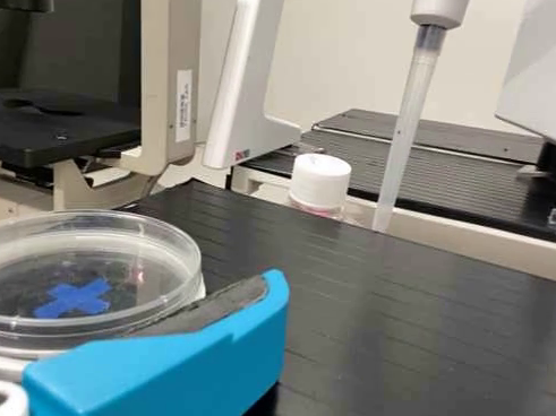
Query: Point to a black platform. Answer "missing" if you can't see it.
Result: <400, 334>
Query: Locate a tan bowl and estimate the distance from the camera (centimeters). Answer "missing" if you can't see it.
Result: missing
